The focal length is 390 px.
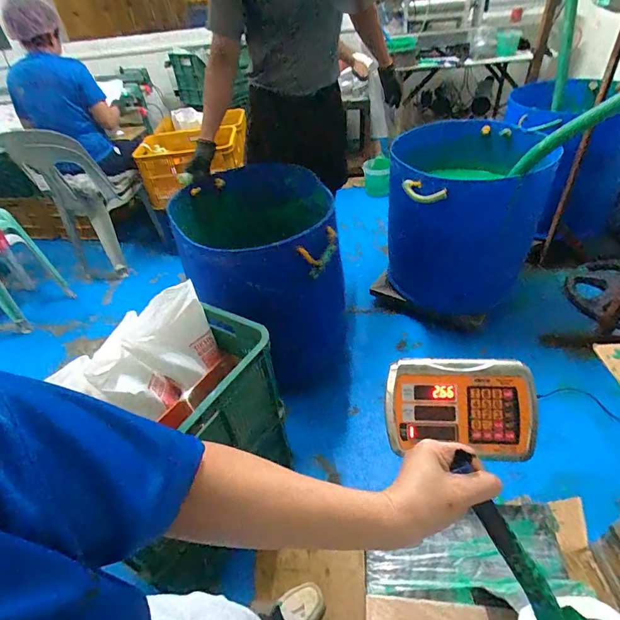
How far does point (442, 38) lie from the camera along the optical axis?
7.755ft

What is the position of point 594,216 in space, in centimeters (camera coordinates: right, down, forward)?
(136.1, -44.8, 187.9)

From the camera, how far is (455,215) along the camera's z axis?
1604 mm

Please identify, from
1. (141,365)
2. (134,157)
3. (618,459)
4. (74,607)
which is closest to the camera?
(74,607)

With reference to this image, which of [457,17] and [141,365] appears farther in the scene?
[457,17]

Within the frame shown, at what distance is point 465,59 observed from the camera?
2.31 metres

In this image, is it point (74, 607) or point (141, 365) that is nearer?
point (74, 607)

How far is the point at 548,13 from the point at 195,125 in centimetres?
174.5

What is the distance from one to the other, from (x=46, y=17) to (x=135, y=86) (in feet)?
2.39

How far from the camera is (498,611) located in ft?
1.85

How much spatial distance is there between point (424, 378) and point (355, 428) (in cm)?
85.0

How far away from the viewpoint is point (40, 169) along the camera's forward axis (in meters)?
1.78

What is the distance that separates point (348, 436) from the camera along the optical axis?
1.47 meters

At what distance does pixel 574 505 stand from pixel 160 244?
2191 mm

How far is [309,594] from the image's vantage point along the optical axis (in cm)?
100.1

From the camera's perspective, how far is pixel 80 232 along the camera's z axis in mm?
2380

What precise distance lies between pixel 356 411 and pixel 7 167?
2178 mm

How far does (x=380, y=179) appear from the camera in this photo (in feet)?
7.98

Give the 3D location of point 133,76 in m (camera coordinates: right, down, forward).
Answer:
(-1.012, -1.341, 2.257)

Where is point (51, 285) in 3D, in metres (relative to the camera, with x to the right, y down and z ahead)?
(-1.368, -0.132, 2.077)

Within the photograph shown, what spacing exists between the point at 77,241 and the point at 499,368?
7.975 feet

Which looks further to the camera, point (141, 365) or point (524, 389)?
point (141, 365)

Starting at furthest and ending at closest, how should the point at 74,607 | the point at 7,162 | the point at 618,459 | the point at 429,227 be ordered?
the point at 7,162 → the point at 429,227 → the point at 618,459 → the point at 74,607
